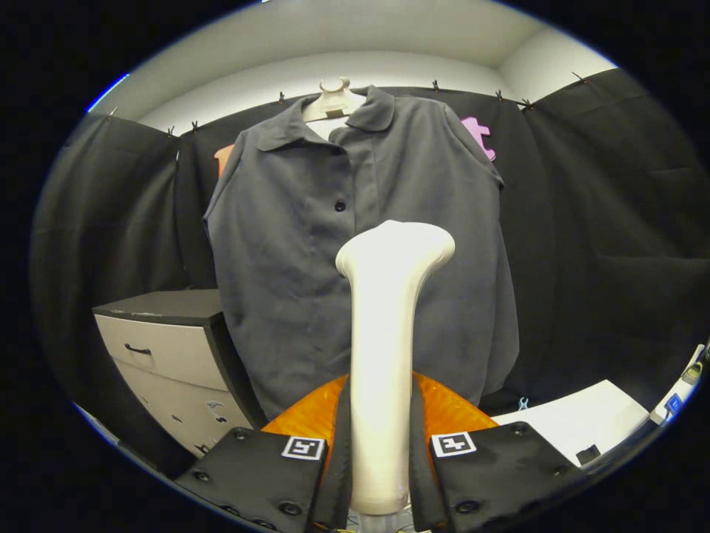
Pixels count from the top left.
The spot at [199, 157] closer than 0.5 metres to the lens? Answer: No.
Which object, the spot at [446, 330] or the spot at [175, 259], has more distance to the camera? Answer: The farther one is the spot at [175, 259].
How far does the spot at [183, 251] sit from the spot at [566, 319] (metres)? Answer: I'd say 1.906 metres.
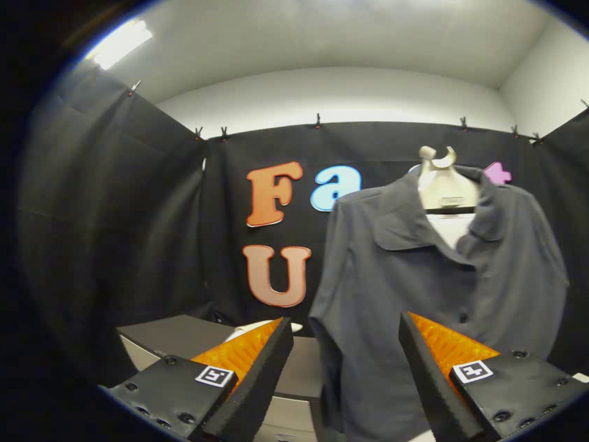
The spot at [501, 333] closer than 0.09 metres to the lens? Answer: No.
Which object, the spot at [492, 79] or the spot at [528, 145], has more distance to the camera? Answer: The farther one is the spot at [492, 79].
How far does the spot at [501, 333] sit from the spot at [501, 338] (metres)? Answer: I'd say 0.012 metres.
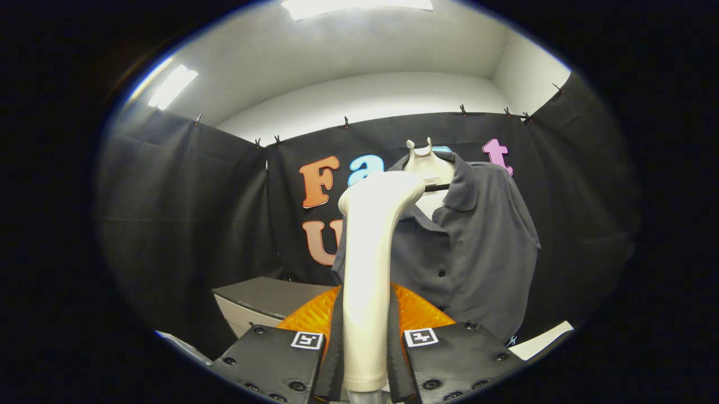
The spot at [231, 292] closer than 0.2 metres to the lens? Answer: No.
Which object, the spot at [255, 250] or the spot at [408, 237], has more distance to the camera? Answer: The farther one is the spot at [255, 250].
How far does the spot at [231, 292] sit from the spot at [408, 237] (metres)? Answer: I'd say 0.677 metres.
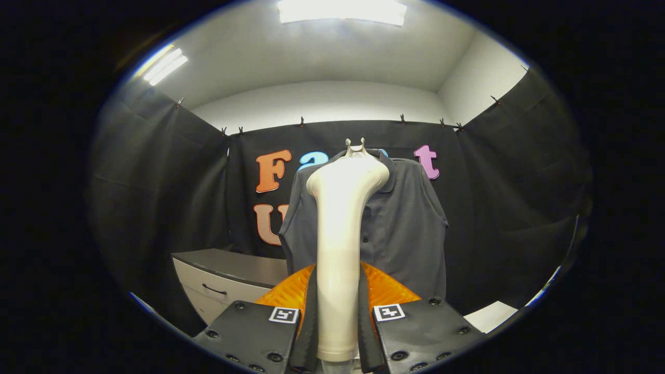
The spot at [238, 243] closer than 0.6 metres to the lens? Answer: No.
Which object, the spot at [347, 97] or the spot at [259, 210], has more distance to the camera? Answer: The farther one is the spot at [347, 97].
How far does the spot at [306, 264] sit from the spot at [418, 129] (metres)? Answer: I'd say 1.320 metres.
